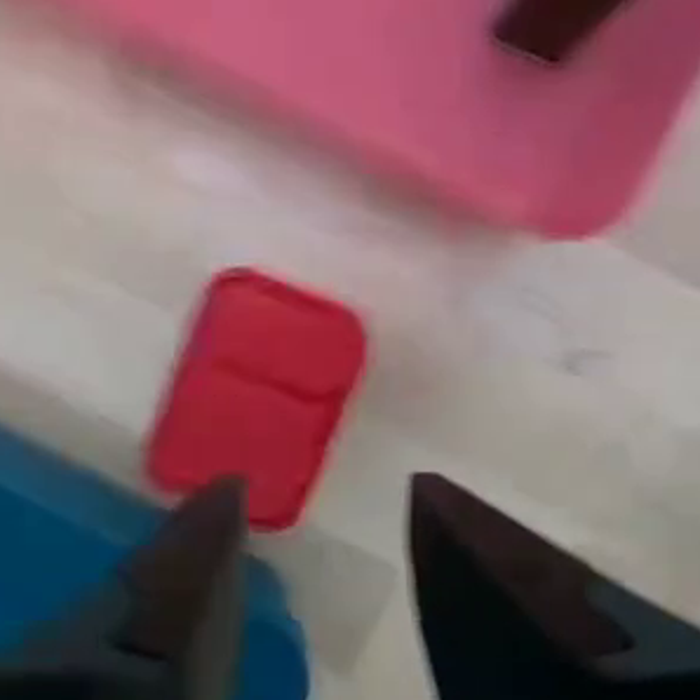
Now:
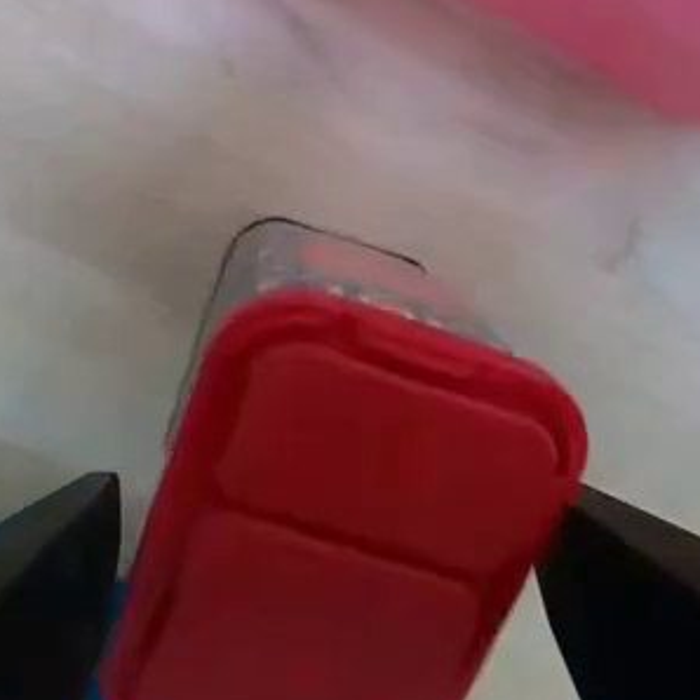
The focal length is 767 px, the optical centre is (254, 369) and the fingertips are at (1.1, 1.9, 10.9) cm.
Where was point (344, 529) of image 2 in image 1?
[257, 373]
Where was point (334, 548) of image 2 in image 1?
[254, 383]
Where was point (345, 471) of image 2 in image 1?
[257, 343]
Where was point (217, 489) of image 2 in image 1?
[204, 349]
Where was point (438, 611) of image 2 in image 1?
[301, 420]
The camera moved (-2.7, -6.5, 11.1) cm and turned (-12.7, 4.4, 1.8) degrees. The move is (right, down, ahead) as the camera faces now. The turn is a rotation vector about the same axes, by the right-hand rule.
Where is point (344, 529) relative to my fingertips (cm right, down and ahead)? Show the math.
In image 1: (257, 373)
Lens distortion: small
Without the rotation = (257, 373) rotated by (12.7, -4.4, -1.8) degrees = (195, 201)
Disparity in y = 201 - 529 = -328 px
Pixels from centre = 201 - 369 = -168 px
Depth = (focal length * move down - pixels from centre * move ahead) / disparity = (767 * (-6.5) - (-168) * 11.1) / (-328) = (-4985.5 - (-1864.8)) / (-328) = -3120.7 / (-328) = 9.5 cm
Right of the camera = (x - centre x) * depth / focal length = (344 - 254) * 9.5 / 767 = 1.1 cm
Down from the camera = (y - centre y) * depth / focal length = (529 - 369) * 9.5 / 767 = 2.0 cm
From the fingertips = (right, down, depth) - fingertips = (1.1, 2.0, 9.5) - (1.1, 1.9, 10.9) = (0.0, 0.1, -1.4) cm
Would the fingertips close on that exact spot? yes
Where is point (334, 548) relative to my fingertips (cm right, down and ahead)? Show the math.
In image 1: (254, 383)
Lens distortion: small
Without the rotation = (254, 383) rotated by (12.7, -4.4, -1.8) degrees = (192, 211)
Disparity in y = 211 - 548 = -337 px
Pixels from centre = 211 - 369 = -158 px
Depth = (focal length * move down - pixels from centre * move ahead) / disparity = (767 * (-6.5) - (-158) * 11.1) / (-337) = (-4985.5 - (-1753.8)) / (-337) = -3231.7 / (-337) = 9.6 cm
Right of the camera = (x - centre x) * depth / focal length = (334 - 254) * 9.6 / 767 = 1.0 cm
Down from the camera = (y - centre y) * depth / focal length = (548 - 369) * 9.6 / 767 = 2.2 cm
From the fingertips = (right, down, depth) - fingertips = (1.0, 2.2, 9.6) - (1.1, 1.9, 10.9) = (-0.1, 0.3, -1.3) cm
Would the fingertips close on that exact spot? yes
